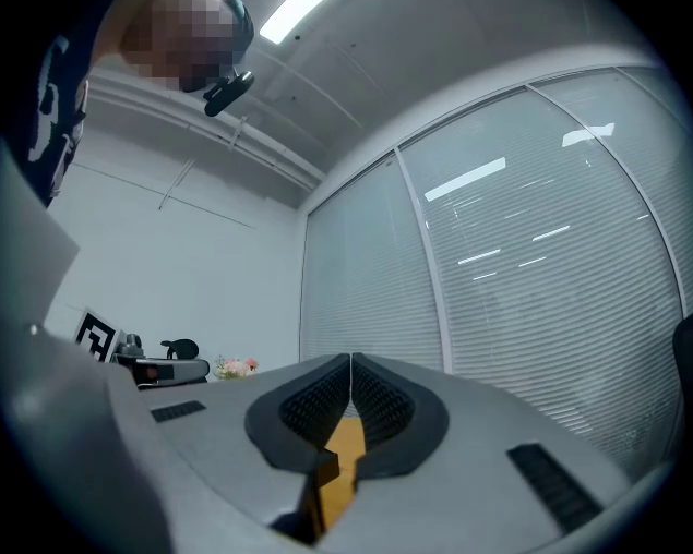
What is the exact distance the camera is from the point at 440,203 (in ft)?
2.387

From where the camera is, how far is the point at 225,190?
1372mm

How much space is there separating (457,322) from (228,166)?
8.198ft

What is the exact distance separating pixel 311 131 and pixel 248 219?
5.293ft

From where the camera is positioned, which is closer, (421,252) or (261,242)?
(421,252)

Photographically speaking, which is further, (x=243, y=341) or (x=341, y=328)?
(x=243, y=341)

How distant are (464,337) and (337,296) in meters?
0.776

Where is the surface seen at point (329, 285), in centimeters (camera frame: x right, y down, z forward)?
(-12.8, 6.0, 120.0)

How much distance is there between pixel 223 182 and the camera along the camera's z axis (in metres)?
1.372

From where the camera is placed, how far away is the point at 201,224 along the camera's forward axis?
1.140m

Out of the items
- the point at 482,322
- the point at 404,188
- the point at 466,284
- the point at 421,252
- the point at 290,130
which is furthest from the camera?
the point at 290,130

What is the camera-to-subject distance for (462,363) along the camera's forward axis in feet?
1.731

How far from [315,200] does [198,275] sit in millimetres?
1335

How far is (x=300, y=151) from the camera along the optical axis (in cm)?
202.0

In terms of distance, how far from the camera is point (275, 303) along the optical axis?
4.661 feet

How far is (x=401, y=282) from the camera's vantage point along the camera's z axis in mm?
804

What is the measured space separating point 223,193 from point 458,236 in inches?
79.35

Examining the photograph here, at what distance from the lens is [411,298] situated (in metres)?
0.747

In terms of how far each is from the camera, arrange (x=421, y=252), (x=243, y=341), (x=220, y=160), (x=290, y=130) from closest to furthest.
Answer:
1. (x=421, y=252)
2. (x=243, y=341)
3. (x=220, y=160)
4. (x=290, y=130)

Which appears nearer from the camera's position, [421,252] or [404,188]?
[421,252]

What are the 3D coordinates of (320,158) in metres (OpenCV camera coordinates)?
(-0.362, -1.619, 1.950)

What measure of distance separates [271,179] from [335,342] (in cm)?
208.8

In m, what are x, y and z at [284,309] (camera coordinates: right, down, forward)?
(-0.574, 0.299, 1.459)
